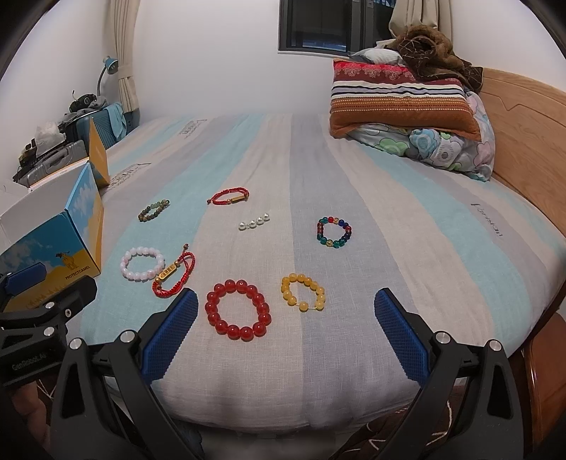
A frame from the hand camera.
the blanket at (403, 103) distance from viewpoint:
0.66 metres.
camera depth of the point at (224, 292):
0.24 metres.
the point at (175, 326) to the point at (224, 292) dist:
0.16 metres.
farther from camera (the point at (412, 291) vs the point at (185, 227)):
The point at (185, 227).
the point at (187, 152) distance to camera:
0.68 metres.
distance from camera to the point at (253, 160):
0.60 metres.
